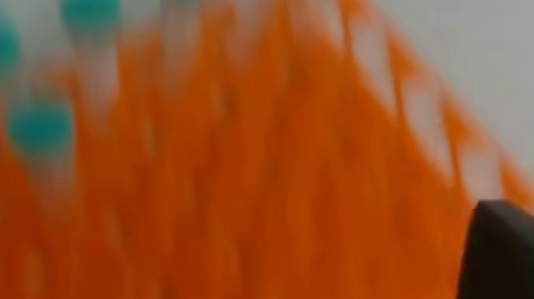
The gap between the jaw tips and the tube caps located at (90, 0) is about 0.32 m.
